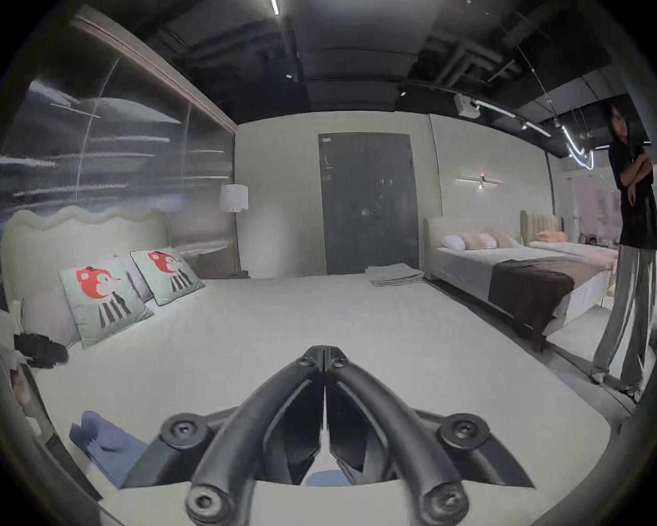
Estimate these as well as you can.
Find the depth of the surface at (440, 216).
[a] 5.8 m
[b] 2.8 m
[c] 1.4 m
b
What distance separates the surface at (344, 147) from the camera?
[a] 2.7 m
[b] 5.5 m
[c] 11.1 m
a
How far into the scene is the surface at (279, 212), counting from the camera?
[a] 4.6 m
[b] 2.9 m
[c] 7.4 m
b
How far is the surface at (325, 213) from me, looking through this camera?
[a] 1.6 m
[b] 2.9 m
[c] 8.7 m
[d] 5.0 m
b
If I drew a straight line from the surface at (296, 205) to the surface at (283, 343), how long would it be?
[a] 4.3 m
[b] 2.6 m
b
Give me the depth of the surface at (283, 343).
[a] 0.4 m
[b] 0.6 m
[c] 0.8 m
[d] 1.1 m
b
